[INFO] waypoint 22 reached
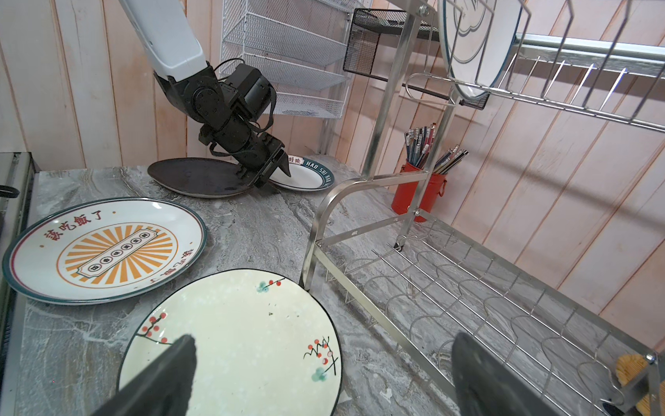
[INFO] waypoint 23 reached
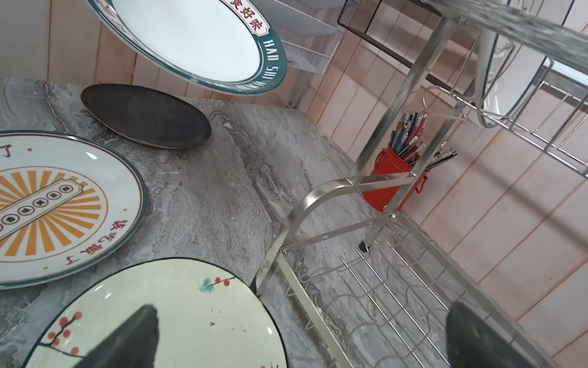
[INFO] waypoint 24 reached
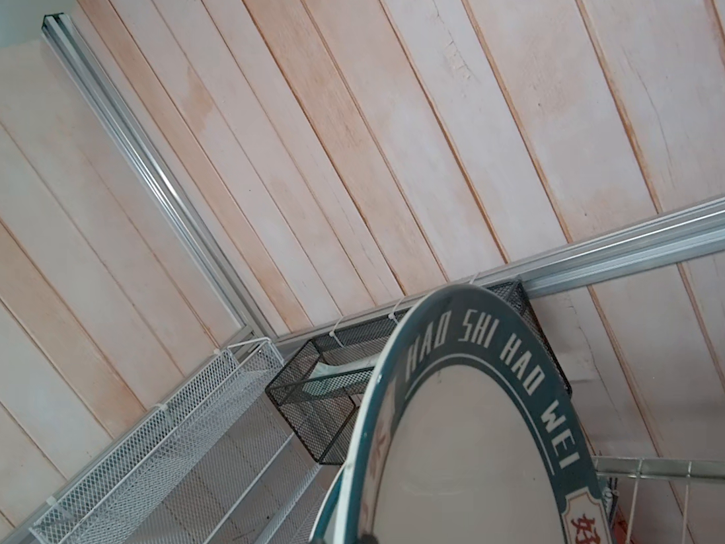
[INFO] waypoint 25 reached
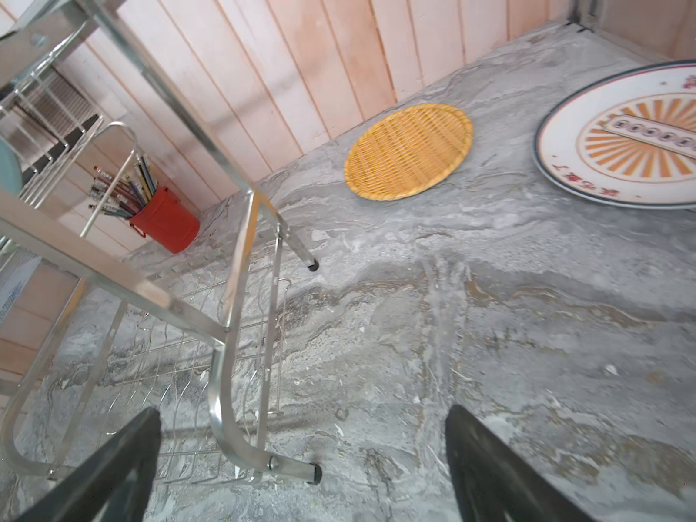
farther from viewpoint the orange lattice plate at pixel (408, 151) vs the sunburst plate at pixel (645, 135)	the orange lattice plate
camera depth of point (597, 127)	0.362 meters
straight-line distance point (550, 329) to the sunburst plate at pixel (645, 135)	0.215 meters
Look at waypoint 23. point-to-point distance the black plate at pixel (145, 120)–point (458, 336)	0.516 meters
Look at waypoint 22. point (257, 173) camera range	0.498 meters
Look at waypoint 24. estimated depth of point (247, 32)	0.537 meters
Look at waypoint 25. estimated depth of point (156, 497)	0.074 meters
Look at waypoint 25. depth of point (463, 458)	0.091 meters
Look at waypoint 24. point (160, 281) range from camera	0.671 meters
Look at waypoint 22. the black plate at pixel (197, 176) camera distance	0.533 meters
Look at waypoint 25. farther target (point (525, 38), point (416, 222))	point (525, 38)
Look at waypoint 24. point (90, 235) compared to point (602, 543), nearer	point (602, 543)
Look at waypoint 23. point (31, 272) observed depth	0.266 meters
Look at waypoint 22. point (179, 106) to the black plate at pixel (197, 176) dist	0.200 meters
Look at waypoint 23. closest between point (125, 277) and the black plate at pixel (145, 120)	point (125, 277)
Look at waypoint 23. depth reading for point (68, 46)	0.524 meters
